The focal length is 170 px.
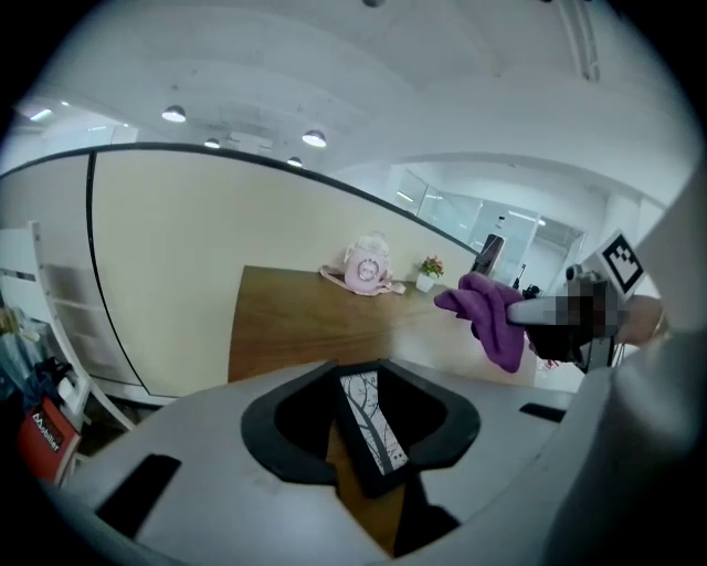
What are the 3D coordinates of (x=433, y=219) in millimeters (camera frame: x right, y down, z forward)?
(1942, -1506, 3813)

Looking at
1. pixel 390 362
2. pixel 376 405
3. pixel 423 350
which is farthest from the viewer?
pixel 423 350

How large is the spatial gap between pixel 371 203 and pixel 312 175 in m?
0.199

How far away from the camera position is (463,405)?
0.049 m

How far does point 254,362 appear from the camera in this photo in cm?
18.2

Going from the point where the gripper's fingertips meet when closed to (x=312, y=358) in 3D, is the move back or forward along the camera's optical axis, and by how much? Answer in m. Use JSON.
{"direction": "forward", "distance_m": 0.112}

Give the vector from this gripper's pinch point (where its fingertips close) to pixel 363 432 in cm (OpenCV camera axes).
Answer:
(0.0, 11.0, 2.8)

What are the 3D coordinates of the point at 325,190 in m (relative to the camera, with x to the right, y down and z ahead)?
(-0.083, -0.238, 0.411)

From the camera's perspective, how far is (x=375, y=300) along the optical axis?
464 mm

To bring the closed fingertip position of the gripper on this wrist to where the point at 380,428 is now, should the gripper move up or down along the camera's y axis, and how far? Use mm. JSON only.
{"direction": "down", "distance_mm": 113}

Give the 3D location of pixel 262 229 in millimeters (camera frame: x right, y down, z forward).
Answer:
(-238, -127, 379)

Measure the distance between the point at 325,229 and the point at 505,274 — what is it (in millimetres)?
4227

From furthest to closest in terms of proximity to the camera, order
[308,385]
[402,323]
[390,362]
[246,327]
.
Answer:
[402,323] → [246,327] → [390,362] → [308,385]

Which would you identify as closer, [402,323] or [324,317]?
[324,317]

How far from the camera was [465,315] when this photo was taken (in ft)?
0.611

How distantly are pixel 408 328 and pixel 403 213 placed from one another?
40.9cm

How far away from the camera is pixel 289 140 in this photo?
3868mm

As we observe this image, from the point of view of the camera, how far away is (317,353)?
0.765ft

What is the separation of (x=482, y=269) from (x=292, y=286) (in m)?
1.645

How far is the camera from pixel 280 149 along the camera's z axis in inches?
158.27

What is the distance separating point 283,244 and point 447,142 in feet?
8.115

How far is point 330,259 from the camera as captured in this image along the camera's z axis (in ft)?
1.675

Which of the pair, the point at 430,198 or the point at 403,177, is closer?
the point at 403,177

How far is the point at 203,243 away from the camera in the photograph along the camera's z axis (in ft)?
1.044

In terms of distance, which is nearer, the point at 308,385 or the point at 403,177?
the point at 308,385

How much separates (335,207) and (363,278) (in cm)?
21.6

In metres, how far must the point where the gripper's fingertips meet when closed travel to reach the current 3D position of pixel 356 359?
0.155
